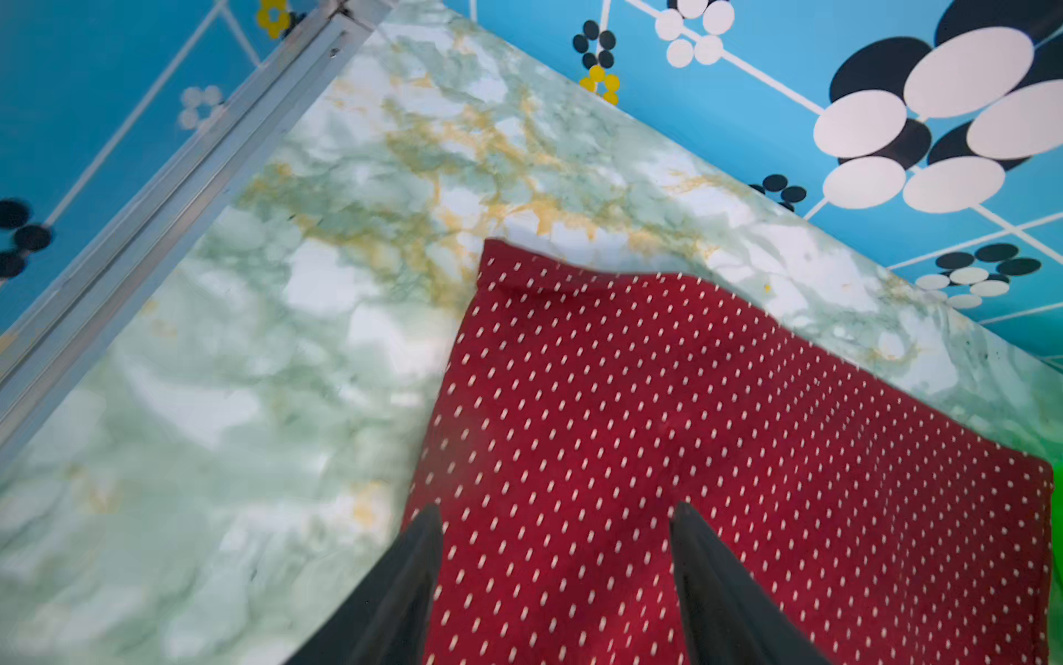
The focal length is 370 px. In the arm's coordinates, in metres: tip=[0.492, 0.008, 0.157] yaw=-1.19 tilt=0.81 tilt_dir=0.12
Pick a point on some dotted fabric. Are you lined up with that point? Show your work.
Dotted fabric: pixel (629, 395)
Spot straight below the gripper: (486, 477)
Gap right in the image ≈ 0.098 m
Gap up in the image ≈ 0.048 m
Image right, in the arm's axes = (cos(yaw), sin(yaw)) = (cos(-1.19), sin(-1.19)) = (0.372, -0.928)
Image up, in the arm's axes = (-sin(yaw), cos(yaw)) = (0.928, 0.372)
Move = gap right × image right + gap up × image up = 0.098 × (0.372, -0.928) + 0.048 × (0.928, 0.372) = (0.081, -0.073) m
Goal = tip + move = (0.492, 0.008) + (0.081, -0.073) = (0.573, -0.065) m
Length of the move = √(0.081² + (-0.073)²) = 0.109 m
Lined up (within 0.02 m)? 0.109 ≥ 0.02, so no
